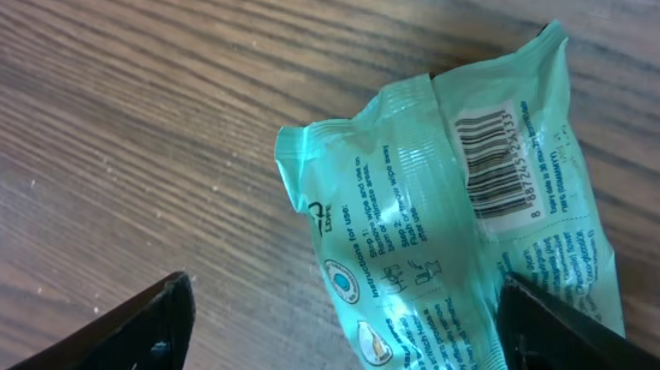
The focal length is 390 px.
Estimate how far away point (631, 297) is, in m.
0.101
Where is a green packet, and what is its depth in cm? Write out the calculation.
Pixel: (436, 184)
Endpoints: (317, 255), (588, 178)
Apparent size = sqrt((588 - 317)**2 + (255 - 178)**2) = 282 px
True size ~ 6.3 cm
Depth = focal length * true size / apparent size = 390 * 6.3 / 282 = 8.7 cm
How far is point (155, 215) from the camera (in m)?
0.146
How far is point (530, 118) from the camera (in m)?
0.083
